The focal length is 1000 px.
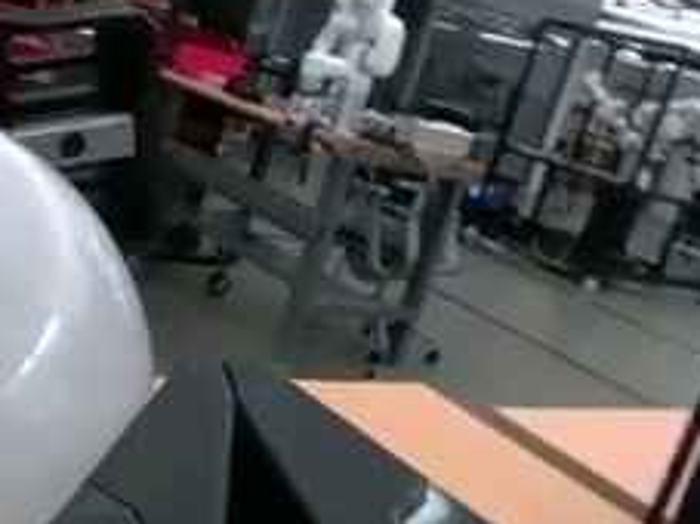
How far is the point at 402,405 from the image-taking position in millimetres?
1349

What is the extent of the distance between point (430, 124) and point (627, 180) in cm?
282.3

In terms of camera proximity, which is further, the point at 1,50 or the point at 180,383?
the point at 1,50

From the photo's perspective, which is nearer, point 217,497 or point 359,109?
point 217,497

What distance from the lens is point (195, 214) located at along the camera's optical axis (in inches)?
166.79

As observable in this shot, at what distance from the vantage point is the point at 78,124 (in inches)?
8.80

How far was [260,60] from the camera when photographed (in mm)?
4003

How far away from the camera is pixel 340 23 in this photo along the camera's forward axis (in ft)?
10.75

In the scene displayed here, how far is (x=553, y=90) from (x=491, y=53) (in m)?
0.43

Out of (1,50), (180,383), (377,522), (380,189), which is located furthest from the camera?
(380,189)

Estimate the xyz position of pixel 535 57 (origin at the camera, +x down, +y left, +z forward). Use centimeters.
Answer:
(-118.0, -101.9, 601.2)

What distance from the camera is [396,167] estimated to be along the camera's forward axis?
11.459ft

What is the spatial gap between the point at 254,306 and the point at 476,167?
103.8 centimetres

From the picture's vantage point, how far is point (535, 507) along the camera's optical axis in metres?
1.18

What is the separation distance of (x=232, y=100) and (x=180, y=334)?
0.88 meters

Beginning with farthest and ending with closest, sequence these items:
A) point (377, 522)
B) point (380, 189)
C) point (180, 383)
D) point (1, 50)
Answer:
point (380, 189) > point (1, 50) > point (180, 383) > point (377, 522)

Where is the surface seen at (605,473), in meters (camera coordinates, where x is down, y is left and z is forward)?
(0.290, -0.339, 1.488)

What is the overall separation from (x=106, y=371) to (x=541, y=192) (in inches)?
248.01

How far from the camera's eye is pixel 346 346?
3.79 m

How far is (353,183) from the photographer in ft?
11.65

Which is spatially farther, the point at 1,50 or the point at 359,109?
the point at 359,109

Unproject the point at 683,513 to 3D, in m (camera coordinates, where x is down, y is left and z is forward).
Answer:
(0.292, -0.375, 1.279)

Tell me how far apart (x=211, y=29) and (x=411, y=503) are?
4491 mm
